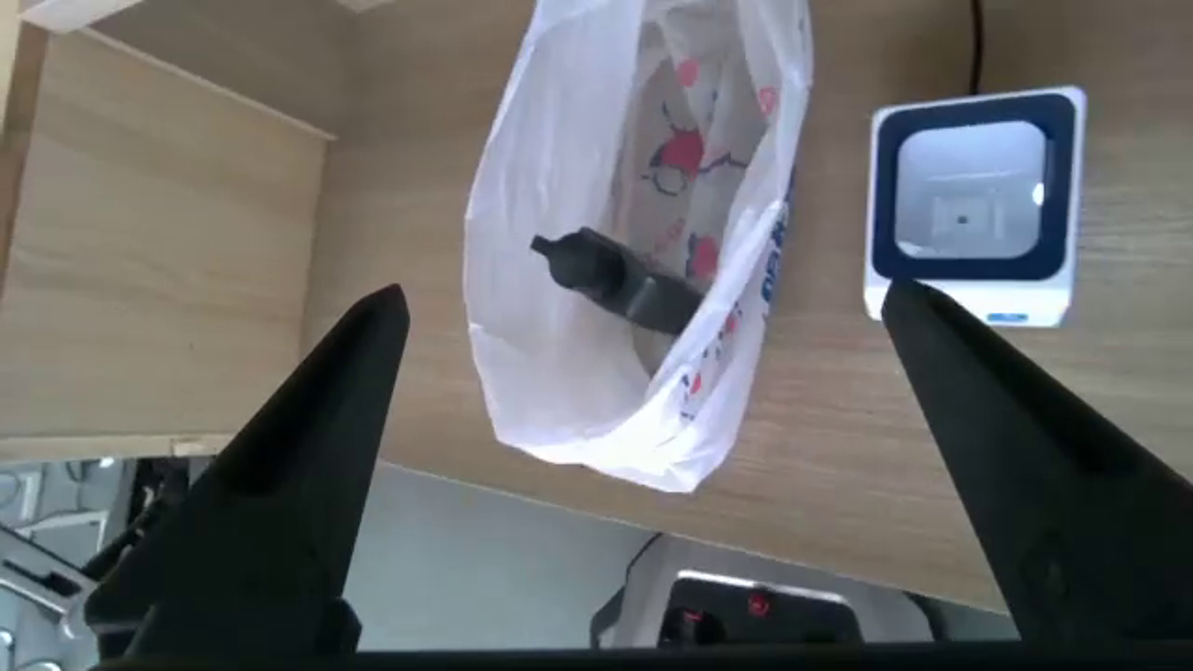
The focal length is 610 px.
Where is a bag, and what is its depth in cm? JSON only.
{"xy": [640, 150], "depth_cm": 45.3}
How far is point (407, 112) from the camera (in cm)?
60.7
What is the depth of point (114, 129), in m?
0.491
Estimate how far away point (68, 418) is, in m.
0.481
